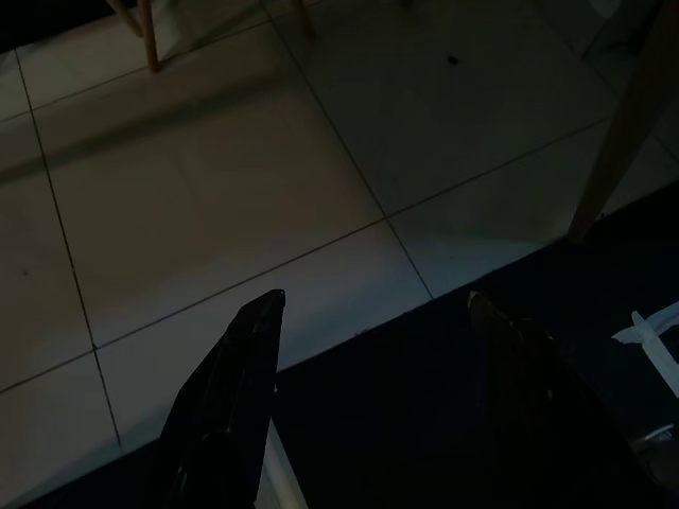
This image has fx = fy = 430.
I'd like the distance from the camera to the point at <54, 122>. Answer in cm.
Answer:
92.1
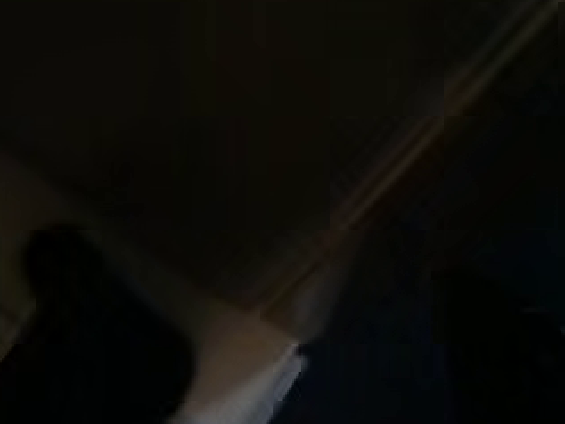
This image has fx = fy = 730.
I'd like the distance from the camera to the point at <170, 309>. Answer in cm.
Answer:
70.4
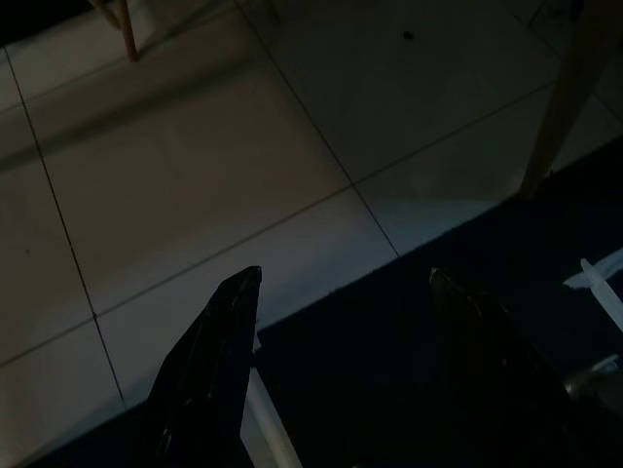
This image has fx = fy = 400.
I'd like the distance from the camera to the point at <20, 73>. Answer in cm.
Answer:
96.1
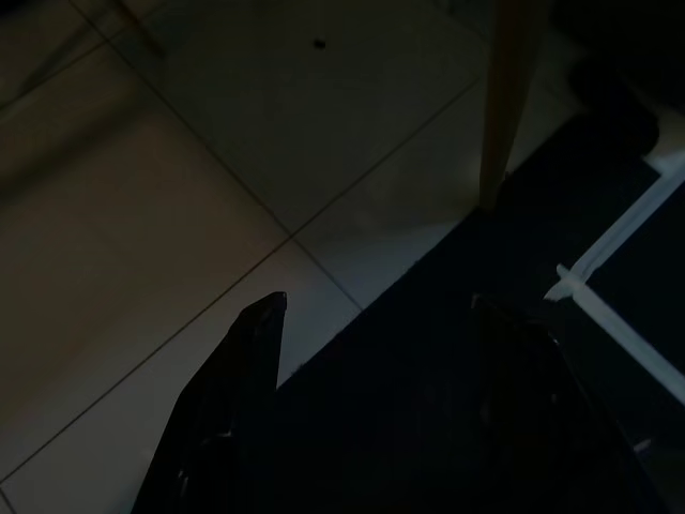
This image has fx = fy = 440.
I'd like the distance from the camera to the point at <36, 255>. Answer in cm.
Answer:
76.9
